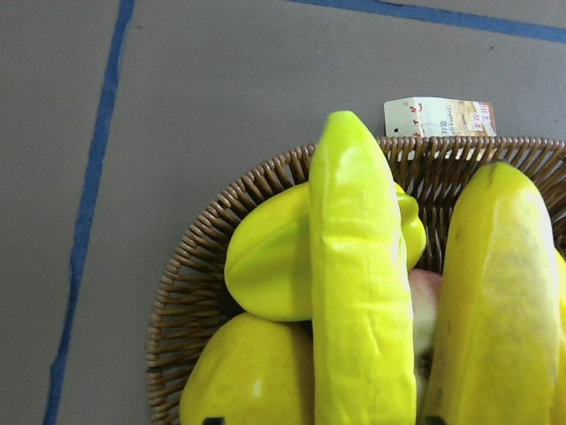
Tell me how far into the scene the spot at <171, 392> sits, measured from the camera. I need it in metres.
0.210 m.
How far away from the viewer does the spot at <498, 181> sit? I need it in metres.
Looks like 0.174 m.
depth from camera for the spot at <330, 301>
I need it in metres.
The depth is 0.149 m.
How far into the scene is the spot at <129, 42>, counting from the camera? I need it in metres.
Somewhere near 0.265 m.
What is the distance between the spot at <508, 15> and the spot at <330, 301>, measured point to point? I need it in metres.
0.250 m or so.
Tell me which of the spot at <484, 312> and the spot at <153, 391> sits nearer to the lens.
I'd say the spot at <484, 312>.
